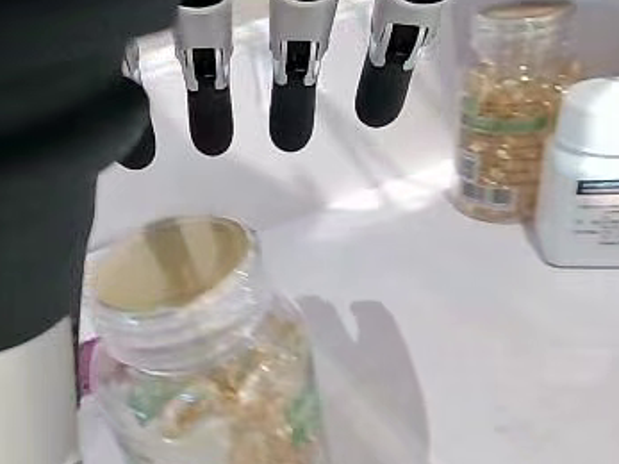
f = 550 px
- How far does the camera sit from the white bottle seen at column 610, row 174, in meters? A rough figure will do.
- approximately 0.22 m
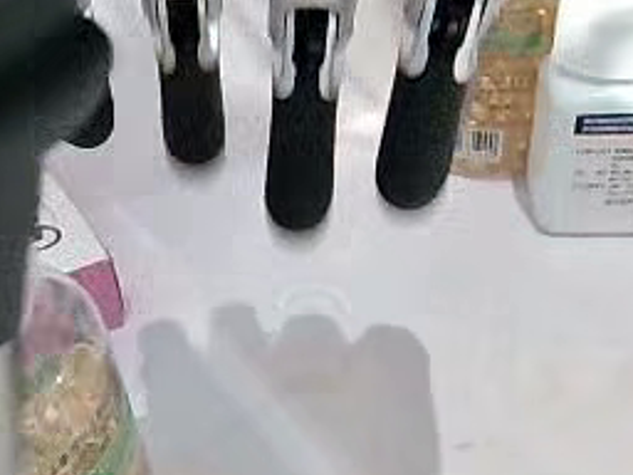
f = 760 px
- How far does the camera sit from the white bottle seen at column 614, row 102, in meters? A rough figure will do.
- approximately 0.22 m
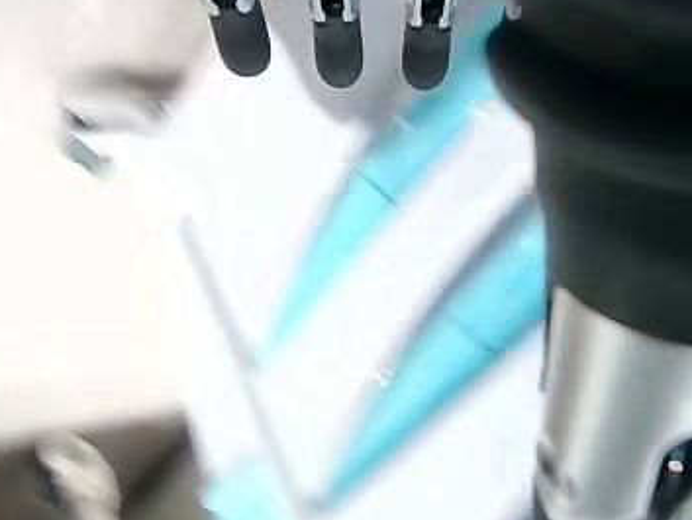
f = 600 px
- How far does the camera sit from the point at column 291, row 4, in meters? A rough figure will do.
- approximately 0.41 m
